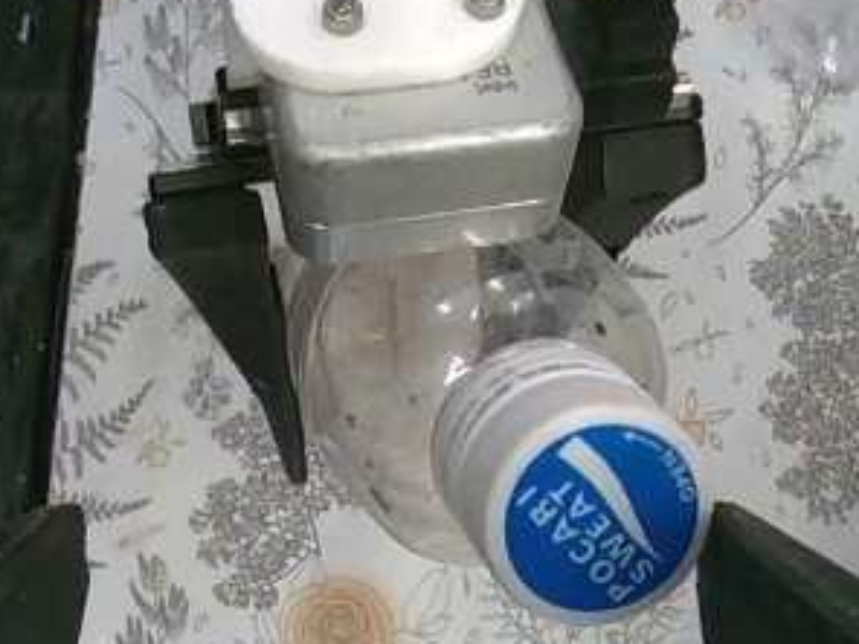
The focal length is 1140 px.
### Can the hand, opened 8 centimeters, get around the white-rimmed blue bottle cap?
yes

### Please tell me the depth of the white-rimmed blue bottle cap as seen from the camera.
It's about 13.6 centimeters away.

